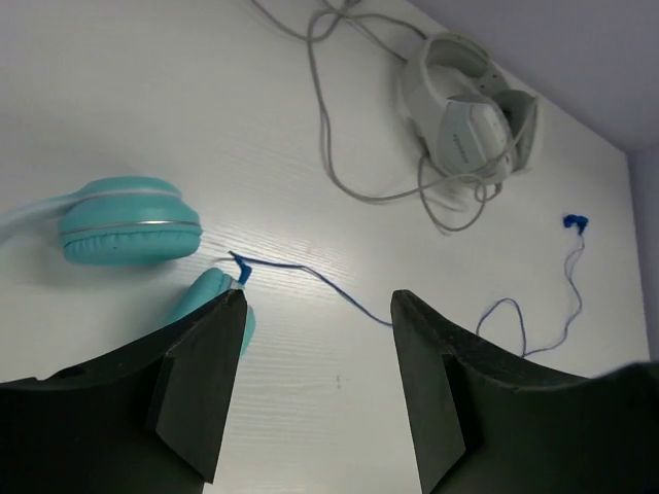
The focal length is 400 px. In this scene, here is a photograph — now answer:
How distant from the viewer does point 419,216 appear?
1.600 ft

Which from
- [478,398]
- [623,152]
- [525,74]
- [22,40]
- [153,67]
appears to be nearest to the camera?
[478,398]

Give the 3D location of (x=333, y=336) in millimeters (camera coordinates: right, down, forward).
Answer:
(1, 81, 395)

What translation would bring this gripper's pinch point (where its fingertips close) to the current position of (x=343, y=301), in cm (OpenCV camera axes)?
(1.7, 3.3, 25.9)

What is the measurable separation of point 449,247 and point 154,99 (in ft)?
1.19

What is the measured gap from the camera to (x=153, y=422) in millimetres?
74

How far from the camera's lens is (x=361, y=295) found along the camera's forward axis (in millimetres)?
421

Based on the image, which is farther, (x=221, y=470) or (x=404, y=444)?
(x=404, y=444)

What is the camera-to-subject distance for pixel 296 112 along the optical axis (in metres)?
0.42

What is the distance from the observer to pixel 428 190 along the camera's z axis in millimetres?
505

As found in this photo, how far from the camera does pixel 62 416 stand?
0.165 ft

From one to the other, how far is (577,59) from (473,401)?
74.7 cm

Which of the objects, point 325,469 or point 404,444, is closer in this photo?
point 325,469

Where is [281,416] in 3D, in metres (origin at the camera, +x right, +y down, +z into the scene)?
(-0.045, 0.144, 0.353)

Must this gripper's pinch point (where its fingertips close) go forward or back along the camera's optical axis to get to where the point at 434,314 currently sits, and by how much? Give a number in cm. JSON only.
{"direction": "back", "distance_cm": 3.4}

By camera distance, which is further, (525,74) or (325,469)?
(525,74)

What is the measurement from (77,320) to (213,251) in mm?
113

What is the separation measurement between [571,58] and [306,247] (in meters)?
0.55

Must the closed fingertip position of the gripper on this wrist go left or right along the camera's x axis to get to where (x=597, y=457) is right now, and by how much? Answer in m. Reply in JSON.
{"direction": "right", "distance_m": 0.032}

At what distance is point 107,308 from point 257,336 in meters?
0.12

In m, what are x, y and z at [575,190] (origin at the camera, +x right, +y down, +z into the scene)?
(0.426, -0.109, 0.702)

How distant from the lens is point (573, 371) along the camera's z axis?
23.44 inches

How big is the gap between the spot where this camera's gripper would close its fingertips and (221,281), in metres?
0.15

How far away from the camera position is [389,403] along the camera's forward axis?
41.4 centimetres

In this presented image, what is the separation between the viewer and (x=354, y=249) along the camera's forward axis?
42.8 centimetres

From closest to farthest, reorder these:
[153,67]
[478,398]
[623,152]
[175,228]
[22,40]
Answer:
[478,398]
[175,228]
[22,40]
[153,67]
[623,152]

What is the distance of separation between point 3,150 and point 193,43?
18.5cm
